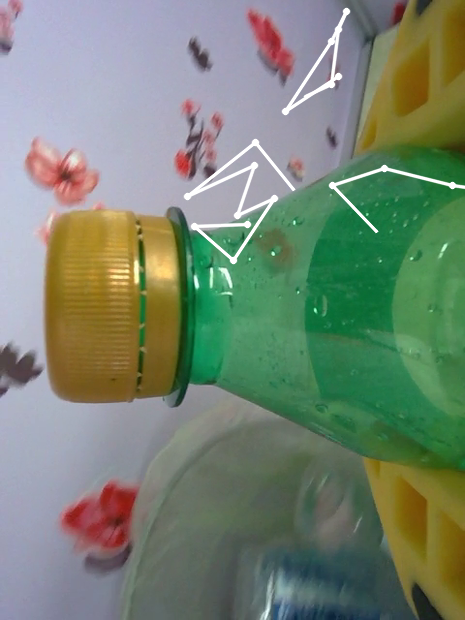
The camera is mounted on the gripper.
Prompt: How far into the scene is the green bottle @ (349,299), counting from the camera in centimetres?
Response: 5.9 centimetres

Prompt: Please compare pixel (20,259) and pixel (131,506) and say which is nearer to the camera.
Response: pixel (20,259)

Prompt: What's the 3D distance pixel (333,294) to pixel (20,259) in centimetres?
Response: 36.2 centimetres

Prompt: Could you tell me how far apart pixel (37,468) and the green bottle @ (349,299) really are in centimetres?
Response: 38.1 centimetres

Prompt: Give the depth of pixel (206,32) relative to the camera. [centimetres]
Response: 52.6 centimetres

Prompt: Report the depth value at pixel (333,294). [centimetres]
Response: 5.9 centimetres

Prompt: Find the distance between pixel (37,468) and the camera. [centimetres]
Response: 34.8 centimetres

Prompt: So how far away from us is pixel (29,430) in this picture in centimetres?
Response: 34.6 centimetres

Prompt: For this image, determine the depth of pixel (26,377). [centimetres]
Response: 34.7 centimetres

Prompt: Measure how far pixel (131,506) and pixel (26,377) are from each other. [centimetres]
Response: 18.2 centimetres

